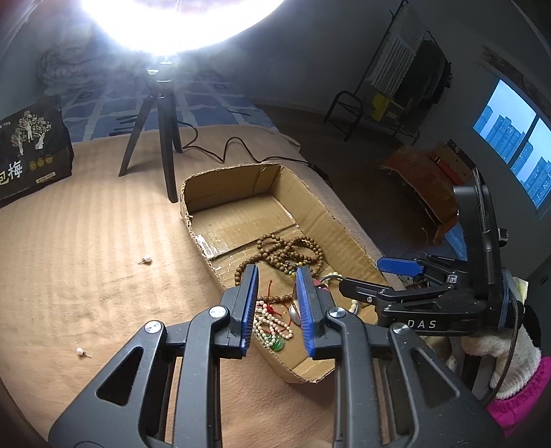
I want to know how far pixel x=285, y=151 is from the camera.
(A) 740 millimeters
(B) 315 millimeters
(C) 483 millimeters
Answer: (C)
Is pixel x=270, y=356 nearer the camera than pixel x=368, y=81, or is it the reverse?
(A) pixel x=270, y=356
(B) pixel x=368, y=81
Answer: (A)
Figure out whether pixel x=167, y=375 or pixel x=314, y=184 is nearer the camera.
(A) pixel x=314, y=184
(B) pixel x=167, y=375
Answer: (B)
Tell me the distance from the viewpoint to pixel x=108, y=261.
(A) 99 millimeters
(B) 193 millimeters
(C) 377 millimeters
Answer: (B)
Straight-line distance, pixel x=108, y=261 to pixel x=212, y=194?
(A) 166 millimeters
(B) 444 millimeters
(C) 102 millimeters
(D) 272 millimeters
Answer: (A)
